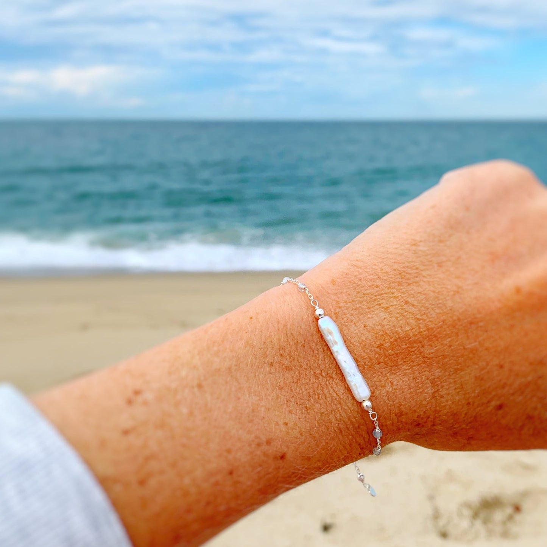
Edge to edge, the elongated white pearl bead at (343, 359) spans four millimetres.
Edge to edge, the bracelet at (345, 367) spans five millimetres.
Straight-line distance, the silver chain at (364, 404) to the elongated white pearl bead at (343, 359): fourteen millimetres.
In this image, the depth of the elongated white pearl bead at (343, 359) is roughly two hundred nine millimetres.
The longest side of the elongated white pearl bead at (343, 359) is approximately twenty-six millimetres.
